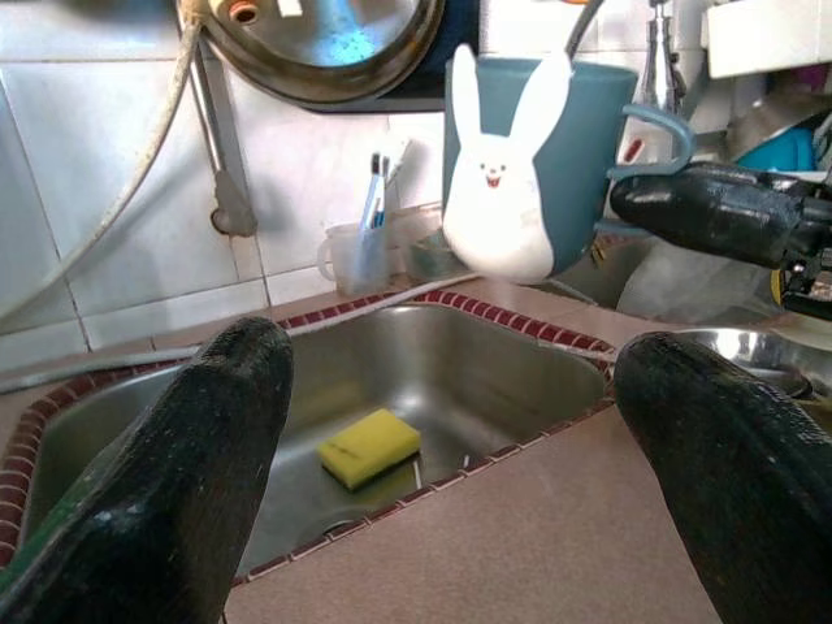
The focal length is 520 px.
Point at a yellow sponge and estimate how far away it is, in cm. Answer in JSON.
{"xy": [380, 441], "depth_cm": 56.4}
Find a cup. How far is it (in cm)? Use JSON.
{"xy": [359, 256], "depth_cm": 61.0}
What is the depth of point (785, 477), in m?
0.061
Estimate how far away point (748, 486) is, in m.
0.067
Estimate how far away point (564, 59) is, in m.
0.192
